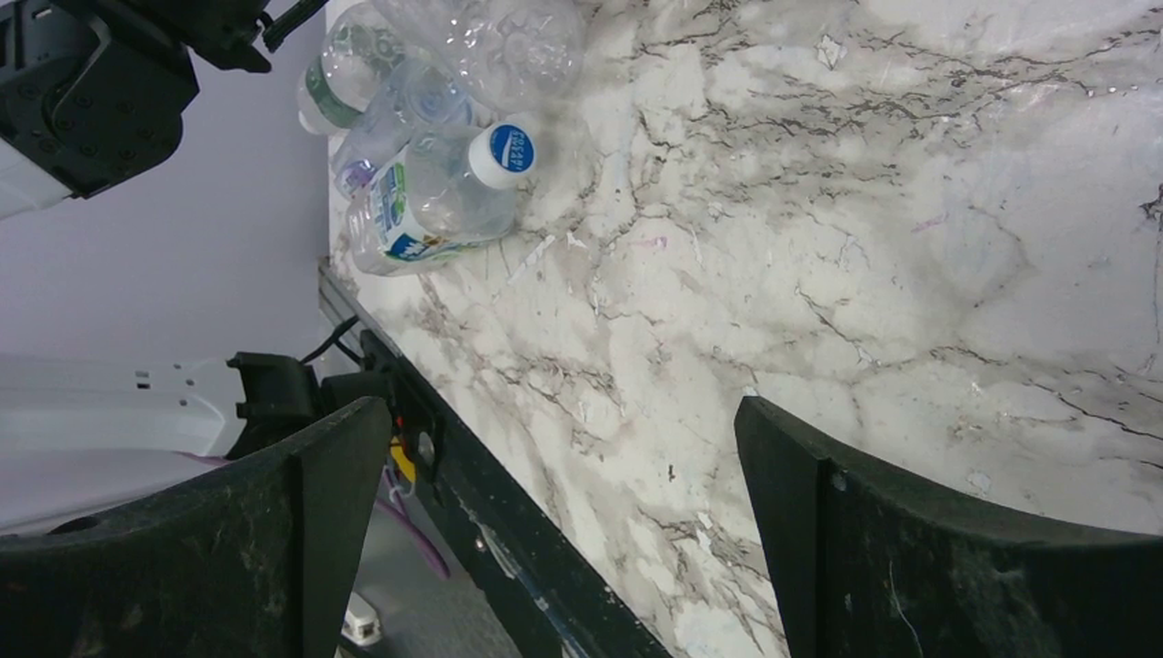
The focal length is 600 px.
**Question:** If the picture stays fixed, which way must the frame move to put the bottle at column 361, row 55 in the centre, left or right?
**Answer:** left

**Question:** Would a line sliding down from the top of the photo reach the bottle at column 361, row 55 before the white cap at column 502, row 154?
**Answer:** yes

